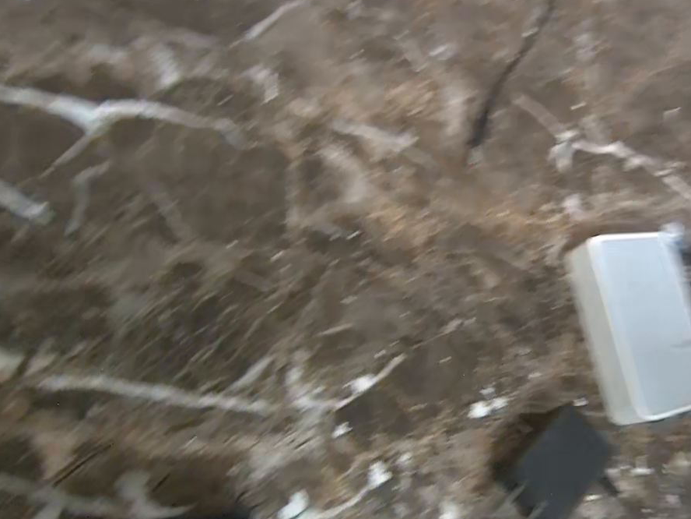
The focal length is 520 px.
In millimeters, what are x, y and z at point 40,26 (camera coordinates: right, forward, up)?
(-125, 257, 89)

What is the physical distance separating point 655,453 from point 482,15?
0.28 meters

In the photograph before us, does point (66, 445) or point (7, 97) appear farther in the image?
point (7, 97)

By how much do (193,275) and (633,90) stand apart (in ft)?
1.14

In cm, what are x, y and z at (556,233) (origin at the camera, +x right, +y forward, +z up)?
(13.2, 31.1, 1.5)

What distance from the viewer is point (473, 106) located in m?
0.33

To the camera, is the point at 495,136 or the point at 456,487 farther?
the point at 495,136

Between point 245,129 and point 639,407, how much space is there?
0.803 ft

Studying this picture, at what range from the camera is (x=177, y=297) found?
0.23 m

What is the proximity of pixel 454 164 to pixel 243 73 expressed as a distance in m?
0.12

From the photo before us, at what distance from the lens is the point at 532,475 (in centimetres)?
23.0

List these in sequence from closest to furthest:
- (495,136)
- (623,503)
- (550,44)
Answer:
(623,503), (495,136), (550,44)

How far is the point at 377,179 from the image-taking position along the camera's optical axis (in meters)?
0.28

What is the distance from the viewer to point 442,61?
0.33 meters

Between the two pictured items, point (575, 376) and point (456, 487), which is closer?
point (456, 487)

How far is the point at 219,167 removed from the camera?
0.26 metres

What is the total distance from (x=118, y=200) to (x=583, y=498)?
260 mm

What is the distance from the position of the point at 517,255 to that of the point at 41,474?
24.1cm

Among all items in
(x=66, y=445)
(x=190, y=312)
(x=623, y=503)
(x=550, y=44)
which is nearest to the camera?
(x=66, y=445)

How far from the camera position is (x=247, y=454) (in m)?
0.22

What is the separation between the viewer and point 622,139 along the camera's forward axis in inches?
14.26

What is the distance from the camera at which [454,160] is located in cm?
30.5

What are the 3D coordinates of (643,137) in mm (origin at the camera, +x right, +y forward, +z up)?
(223, 372, 85)
